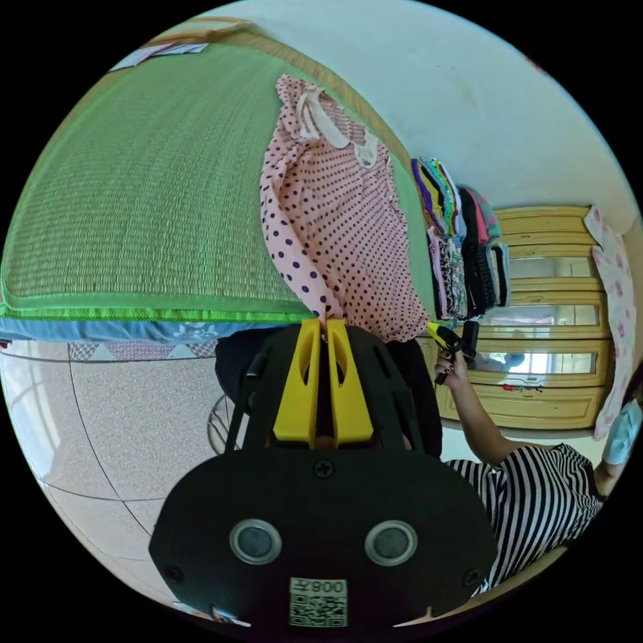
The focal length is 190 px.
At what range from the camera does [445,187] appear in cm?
79.1

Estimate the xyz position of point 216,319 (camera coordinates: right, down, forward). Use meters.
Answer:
(-0.137, -0.011, 0.219)

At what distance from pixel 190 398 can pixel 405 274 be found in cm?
105.9

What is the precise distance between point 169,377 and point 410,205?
1.407m

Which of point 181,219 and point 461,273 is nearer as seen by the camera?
point 181,219

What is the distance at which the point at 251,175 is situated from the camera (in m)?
0.243

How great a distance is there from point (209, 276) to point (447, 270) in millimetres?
1094

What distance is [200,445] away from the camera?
2.449 ft

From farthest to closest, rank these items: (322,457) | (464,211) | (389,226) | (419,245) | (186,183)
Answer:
1. (464,211)
2. (419,245)
3. (389,226)
4. (186,183)
5. (322,457)

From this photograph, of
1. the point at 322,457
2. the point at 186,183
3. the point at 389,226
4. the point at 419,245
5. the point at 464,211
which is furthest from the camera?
the point at 464,211

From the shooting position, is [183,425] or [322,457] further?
[183,425]

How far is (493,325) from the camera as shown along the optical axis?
4.649 feet

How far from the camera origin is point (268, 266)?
26.9 centimetres

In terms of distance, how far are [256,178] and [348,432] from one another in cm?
36.9

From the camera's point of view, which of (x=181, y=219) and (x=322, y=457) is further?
(x=181, y=219)

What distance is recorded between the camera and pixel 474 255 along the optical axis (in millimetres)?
1103

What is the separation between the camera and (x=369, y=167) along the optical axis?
1.666 feet

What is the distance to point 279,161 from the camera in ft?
0.838

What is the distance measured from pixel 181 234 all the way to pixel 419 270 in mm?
874

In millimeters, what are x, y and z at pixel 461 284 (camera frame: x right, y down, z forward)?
(784, -243, 890)

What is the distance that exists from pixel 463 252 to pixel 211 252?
1.661 metres

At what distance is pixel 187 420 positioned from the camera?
28.27 inches

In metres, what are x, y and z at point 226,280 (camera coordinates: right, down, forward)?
(-0.128, -0.062, 0.225)
